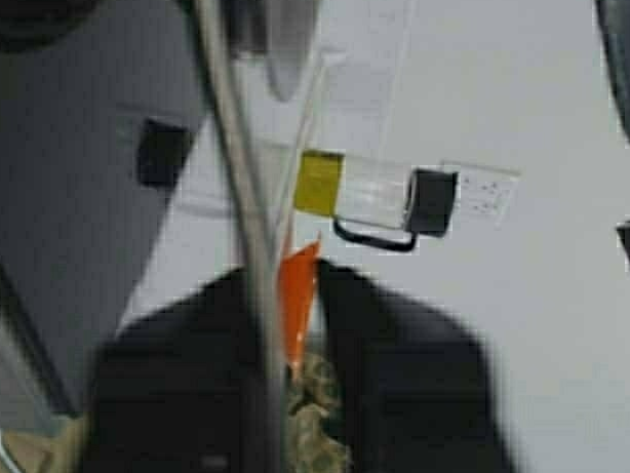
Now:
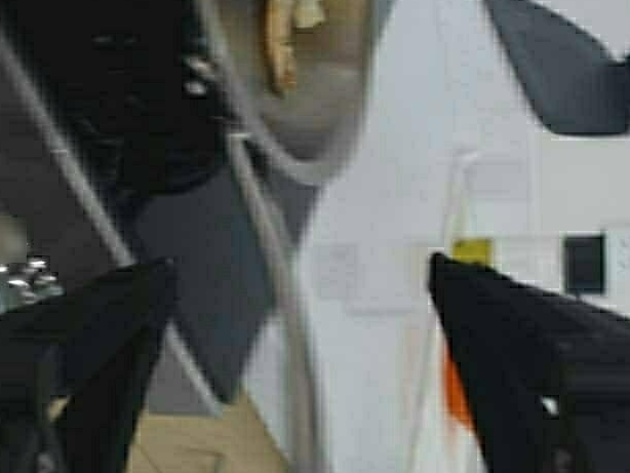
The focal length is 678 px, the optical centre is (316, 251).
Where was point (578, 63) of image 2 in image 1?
out of view
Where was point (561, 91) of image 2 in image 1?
out of view
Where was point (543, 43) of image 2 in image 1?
out of view
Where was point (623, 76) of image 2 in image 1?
out of view
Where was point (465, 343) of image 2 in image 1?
on the gripper
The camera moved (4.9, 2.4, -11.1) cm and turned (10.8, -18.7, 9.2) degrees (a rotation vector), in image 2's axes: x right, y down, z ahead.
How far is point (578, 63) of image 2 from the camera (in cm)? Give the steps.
In image 1: out of view, so can't triangulate
Estimated depth ≈ 30.1 cm
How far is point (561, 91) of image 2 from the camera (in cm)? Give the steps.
In image 1: out of view, so can't triangulate
Estimated depth ≈ 28.4 cm
